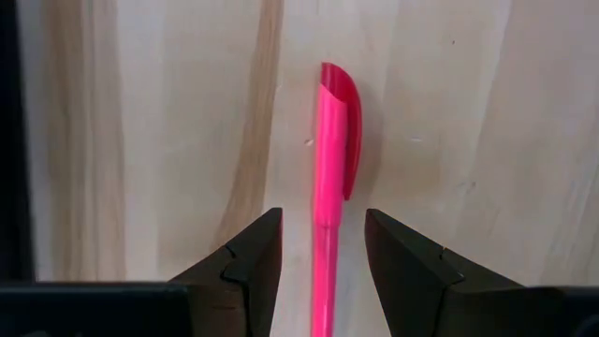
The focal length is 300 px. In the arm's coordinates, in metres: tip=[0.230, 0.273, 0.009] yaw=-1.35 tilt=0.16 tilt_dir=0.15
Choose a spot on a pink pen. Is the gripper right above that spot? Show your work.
Pink pen: at (333, 160)
Where the gripper would land: (326, 212)
Offset right in the picture: about 0.003 m
Offset up in the picture: about 0.022 m
Picture right, in the arm's axes = (cos(yaw), sin(yaw)) = (cos(-1.35), sin(-1.35)) = (0.219, -0.976)
Picture up, in the arm's axes = (-sin(yaw), cos(yaw)) = (0.976, 0.219)
Move = offset right * picture right + offset up * picture up = 0.003 * (0.219, -0.976) + 0.022 * (0.976, 0.219) = (0.022, 0.002) m
Target = tip + move = (0.230, 0.273) + (0.022, 0.002) = (0.252, 0.275) m
Distance to move = sqrt(0.022^2 + 0.002^2) = 0.022 m
Lined up (within 0.02 m)? 0.022 >= 0.02, so no
